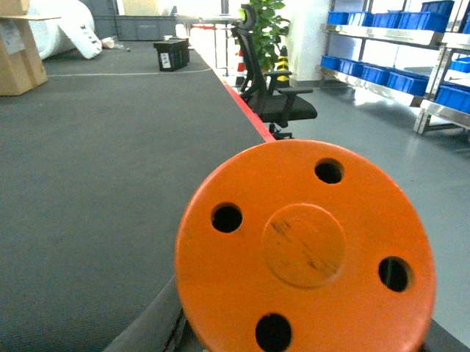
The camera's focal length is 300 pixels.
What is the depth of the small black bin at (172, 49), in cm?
138.0
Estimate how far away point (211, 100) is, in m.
1.039
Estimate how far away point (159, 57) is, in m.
1.452
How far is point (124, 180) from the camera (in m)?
0.562
